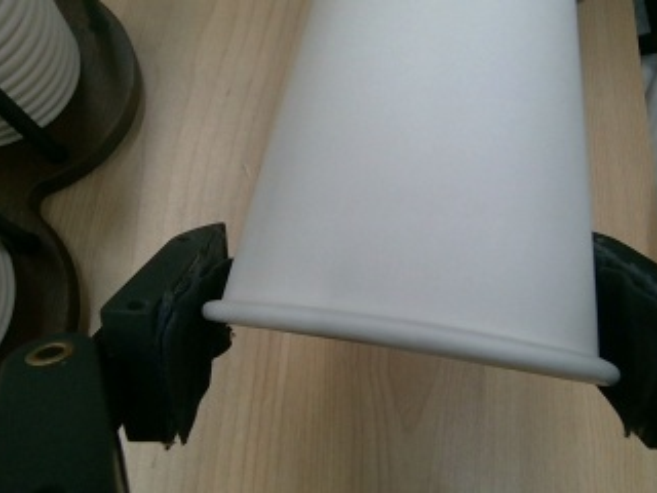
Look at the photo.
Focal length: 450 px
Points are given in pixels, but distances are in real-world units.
<question>Can you measure the spot at column 582, row 393 to the spot at column 173, row 111? Reply in plain English.</question>
<answer>About 21.9 cm.</answer>
<question>Checking: how far is the spot at column 130, row 144 from the spot at column 198, row 44? Reply in plain English.</question>
<answer>Estimated: 6.1 cm.</answer>
<question>I'd like the distance from the camera to the spot at column 467, row 38. Reply in plain English.</question>
<answer>Estimated at 6.7 cm.</answer>
<question>I wonder if the spot at column 580, row 245 is further away from the camera than the spot at column 130, row 144. Answer yes or no.</question>
<answer>no</answer>
<question>What's the depth of the spot at column 198, row 44 in this frame? Reply in plain English.</question>
<answer>It's about 21.6 cm away.</answer>
<question>So which is further, the spot at column 501, row 130 or the spot at column 582, row 393? Reply in plain English.</question>
<answer>The more distant is the spot at column 582, row 393.</answer>
